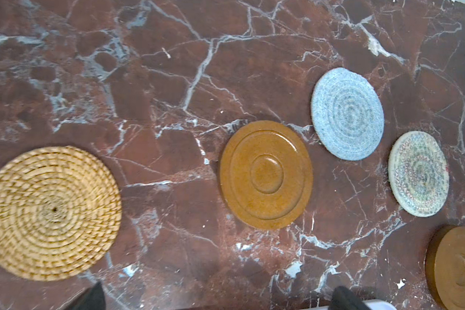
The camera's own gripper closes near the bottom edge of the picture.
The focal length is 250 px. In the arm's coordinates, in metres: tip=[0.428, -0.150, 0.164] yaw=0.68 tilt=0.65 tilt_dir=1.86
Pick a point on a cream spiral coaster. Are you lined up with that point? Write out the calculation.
Cream spiral coaster: at (418, 174)
Where the gripper would land if it went straight down: (171, 237)
Gap right in the image ≈ 0.326 m
Gap up in the image ≈ 0.061 m
Image right, in the arm's axes = (cos(yaw), sin(yaw)) = (cos(0.68), sin(0.68)) = (0.778, 0.629)
Image up, in the arm's axes = (-sin(yaw), cos(yaw)) = (-0.629, 0.778)
Move = gap right · image right + gap up · image up = 0.326 · (0.778, 0.629) + 0.061 · (-0.629, 0.778) = (0.215, 0.253) m
Target = tip + move = (0.428, -0.150) + (0.215, 0.253) = (0.643, 0.103) m
Length of the move = √(0.215² + 0.253²) = 0.332 m
Lined up (within 0.02 m)? 0.332 ≥ 0.02, so no
